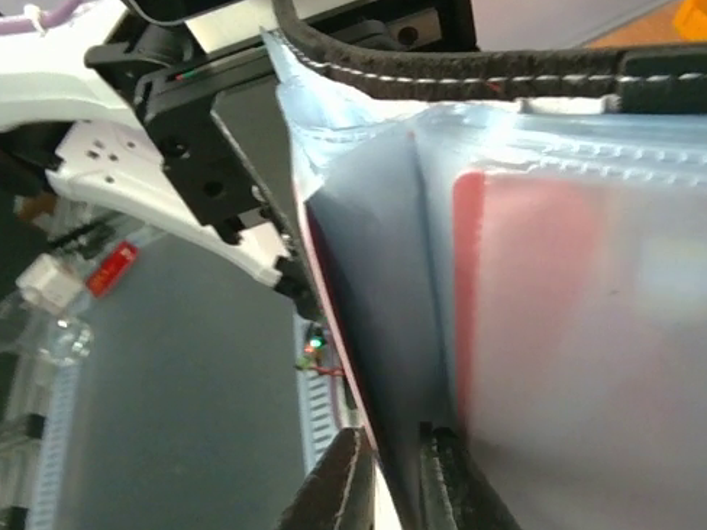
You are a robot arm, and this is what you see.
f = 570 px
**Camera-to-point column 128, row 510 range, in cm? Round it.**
63

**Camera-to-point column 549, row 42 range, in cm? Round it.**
72

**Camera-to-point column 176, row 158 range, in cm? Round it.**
17

